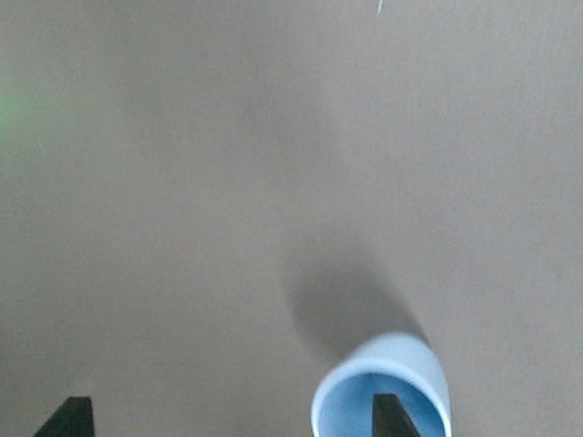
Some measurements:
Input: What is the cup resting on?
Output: It is resting on a plain grey surface.
Input: From the camera, how far is point <90, 78>, in meters?
Output: 0.458
Input: Which is nearest the camera out of the cup at <358, 419> and point <148, 315>?
Output: cup at <358, 419>
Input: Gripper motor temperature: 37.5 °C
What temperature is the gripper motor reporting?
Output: The gripper motor is reporting 37.5 °C.
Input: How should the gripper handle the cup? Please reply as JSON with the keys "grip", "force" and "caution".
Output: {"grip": "pinch the wall near the rim, one finger inside and one outside", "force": "gentle", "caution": "avoid knocking it over or squashing the rim"}
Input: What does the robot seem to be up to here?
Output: It seems to be picking up or putting down a light blue cup, with one gripper finger at the cup's opening.
Input: What depth would a depth sensor at the camera report for point <101, 110>, in meters?
Output: 0.456
